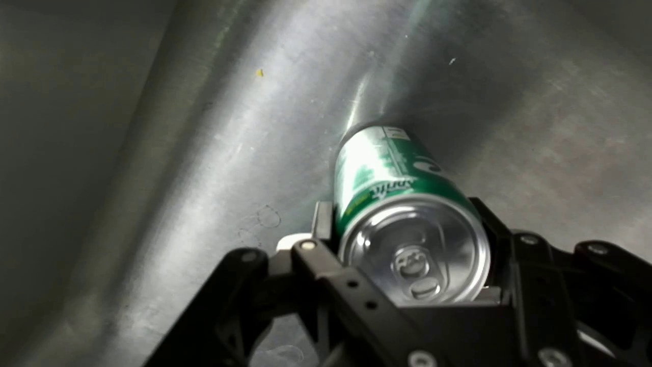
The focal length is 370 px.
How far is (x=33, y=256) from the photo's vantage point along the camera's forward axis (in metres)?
0.185

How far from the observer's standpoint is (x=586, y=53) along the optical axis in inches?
7.65

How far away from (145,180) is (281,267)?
0.152 m

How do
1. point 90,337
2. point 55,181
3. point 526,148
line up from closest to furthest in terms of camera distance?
1. point 55,181
2. point 526,148
3. point 90,337

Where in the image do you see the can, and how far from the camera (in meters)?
(408, 219), 0.133 meters

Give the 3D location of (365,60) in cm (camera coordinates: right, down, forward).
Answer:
(2.0, -6.5, 20.4)

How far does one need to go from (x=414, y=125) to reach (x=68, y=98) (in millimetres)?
169

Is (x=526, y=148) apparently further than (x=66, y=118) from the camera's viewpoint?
Yes

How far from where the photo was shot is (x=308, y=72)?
0.208 metres

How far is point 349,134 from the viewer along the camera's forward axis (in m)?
0.222

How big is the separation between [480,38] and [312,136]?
4.14 inches

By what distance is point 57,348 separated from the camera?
0.249 meters

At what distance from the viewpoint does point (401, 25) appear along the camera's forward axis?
0.639 feet

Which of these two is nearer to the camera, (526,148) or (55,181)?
(55,181)

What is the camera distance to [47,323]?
0.796ft

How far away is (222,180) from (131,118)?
65 millimetres

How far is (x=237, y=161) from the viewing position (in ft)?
0.763

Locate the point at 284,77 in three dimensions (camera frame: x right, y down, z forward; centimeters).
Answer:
(-2.5, -5.7, 21.0)
